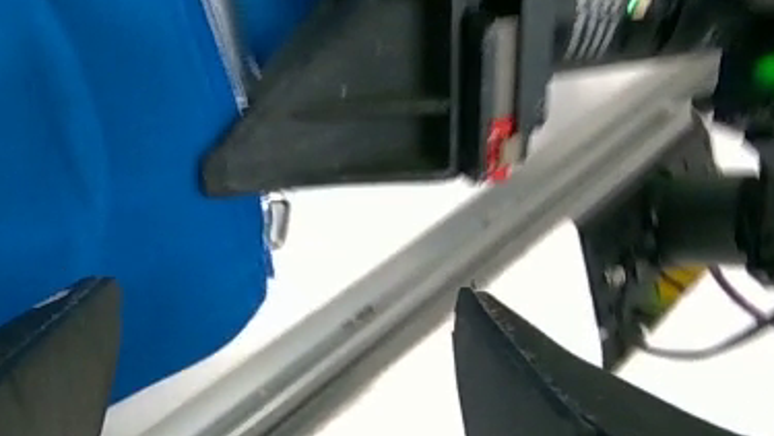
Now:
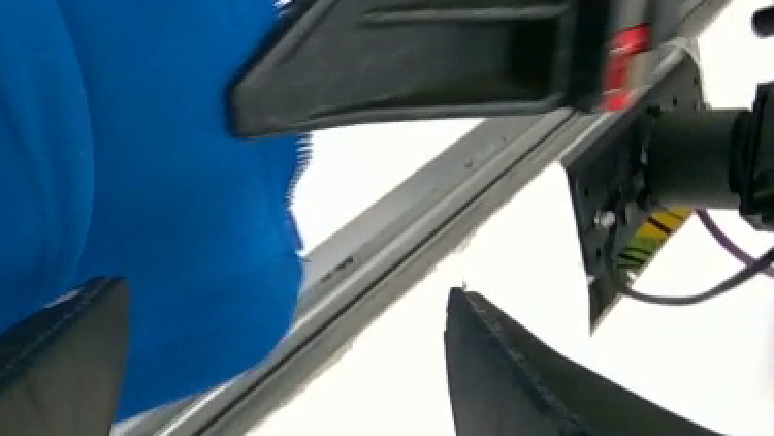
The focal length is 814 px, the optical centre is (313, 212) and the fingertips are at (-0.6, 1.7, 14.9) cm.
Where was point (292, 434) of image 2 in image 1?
out of view
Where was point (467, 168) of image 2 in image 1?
[484, 225]
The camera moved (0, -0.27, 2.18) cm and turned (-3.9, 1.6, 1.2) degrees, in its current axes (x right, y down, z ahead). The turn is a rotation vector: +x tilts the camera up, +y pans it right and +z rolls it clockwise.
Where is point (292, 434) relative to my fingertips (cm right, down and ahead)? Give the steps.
In image 1: out of view, so can't triangulate
Depth ≈ 31.2 cm
Right of the camera = (x − centre x) × depth / focal length = (292 − 313) × 31.2 / 814 = -0.8 cm
Down from the camera = (y − centre y) × depth / focal length = (434 − 212) × 31.2 / 814 = 8.5 cm
Offset = (right, down, depth) − fingertips = (-0.8, 8.5, 31.2) − (-0.6, 1.7, 14.9) = (-0.2, 6.8, 16.3) cm
If I closed now, would that point be between the fingertips? no
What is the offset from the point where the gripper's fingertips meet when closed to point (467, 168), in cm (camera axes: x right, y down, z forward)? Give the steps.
In image 1: (484, 225)
Lens distortion: small
Corrected for the turn = (484, 225) rotated by (3.9, -1.6, -1.2) degrees = (460, 166)
Parallax in x = 460 − 467 = -7 px, too small to triangulate
Depth ≈ 40.1 cm
Right of the camera = (x − centre x) × depth / focal length = (467 − 313) × 40.1 / 814 = 7.6 cm
Down from the camera = (y − centre y) × depth / focal length = (168 − 212) × 40.1 / 814 = -2.2 cm
Offset = (right, down, depth) − fingertips = (7.6, -2.2, 40.1) − (-0.6, 1.7, 14.9) = (8.2, -3.9, 25.2) cm
If I closed now, would that point be between the fingertips? no
